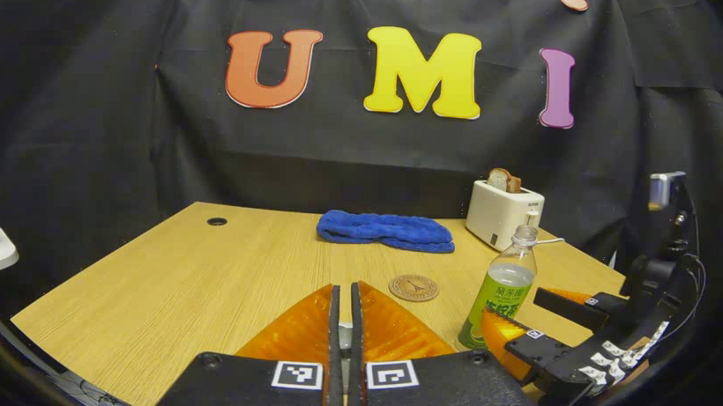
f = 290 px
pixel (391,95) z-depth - 728 millimetres
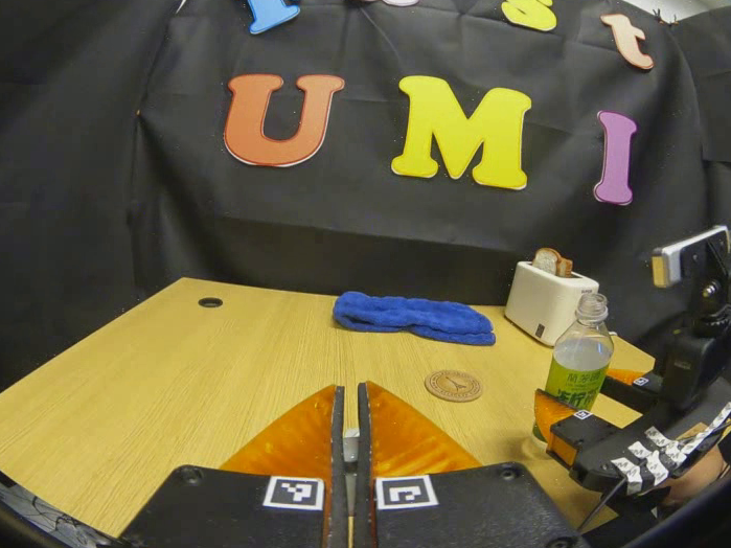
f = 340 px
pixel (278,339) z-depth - 551 millimetres
